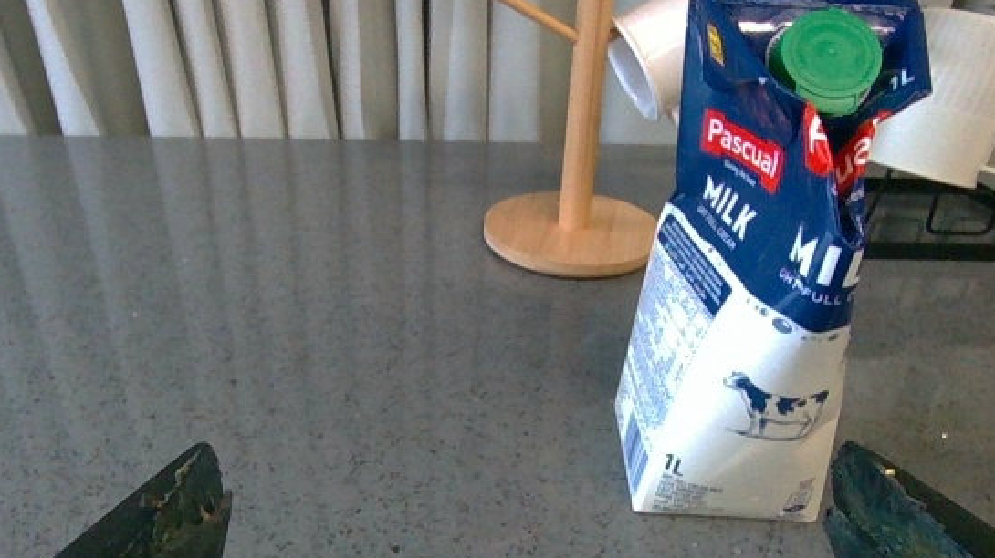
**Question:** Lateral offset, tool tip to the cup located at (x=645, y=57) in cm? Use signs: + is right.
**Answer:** +10.7

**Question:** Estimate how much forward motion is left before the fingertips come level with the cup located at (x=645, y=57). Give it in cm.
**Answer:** 36.6

